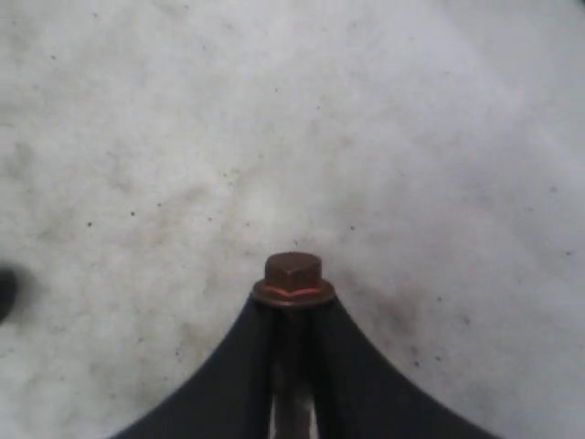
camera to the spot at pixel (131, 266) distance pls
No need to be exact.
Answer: Maybe 13 cm.
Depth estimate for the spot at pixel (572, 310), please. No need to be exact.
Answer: Roughly 14 cm from the viewpoint.
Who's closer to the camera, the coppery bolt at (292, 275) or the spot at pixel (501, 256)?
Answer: The closer one is the coppery bolt at (292, 275).
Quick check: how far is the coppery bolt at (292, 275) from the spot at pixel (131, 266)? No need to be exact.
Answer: The distance is about 6 cm.
